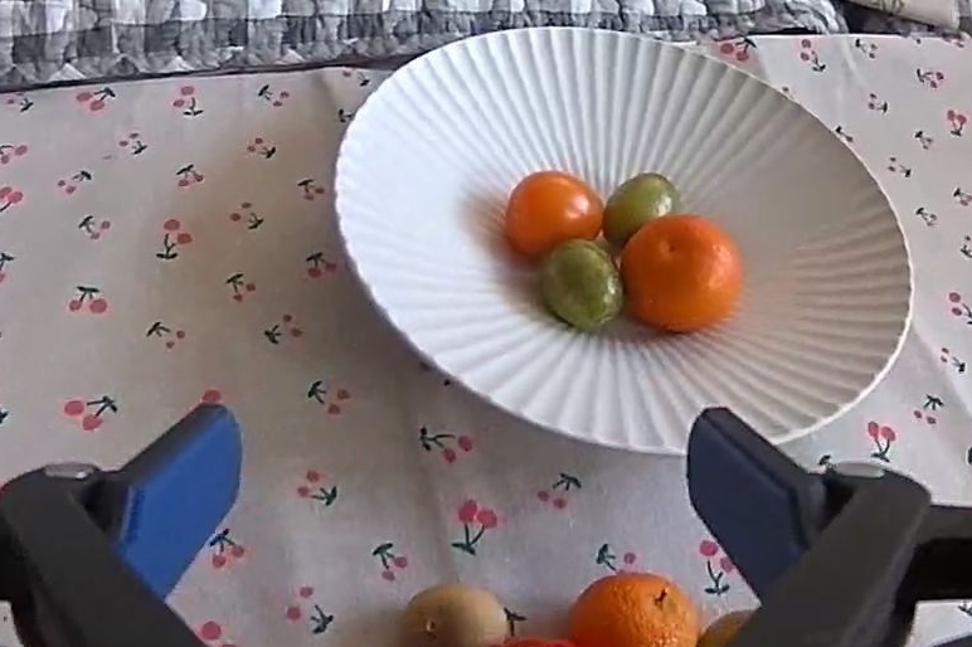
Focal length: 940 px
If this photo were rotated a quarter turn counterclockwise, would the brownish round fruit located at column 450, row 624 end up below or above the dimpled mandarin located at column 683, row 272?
below
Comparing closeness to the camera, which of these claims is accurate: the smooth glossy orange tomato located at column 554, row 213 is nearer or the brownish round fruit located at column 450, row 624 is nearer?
the brownish round fruit is nearer
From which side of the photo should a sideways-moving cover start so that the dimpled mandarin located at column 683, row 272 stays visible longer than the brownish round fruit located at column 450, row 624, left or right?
left
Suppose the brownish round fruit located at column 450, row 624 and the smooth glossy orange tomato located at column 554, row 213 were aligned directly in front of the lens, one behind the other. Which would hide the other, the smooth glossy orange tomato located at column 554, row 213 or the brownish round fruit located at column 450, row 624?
the brownish round fruit
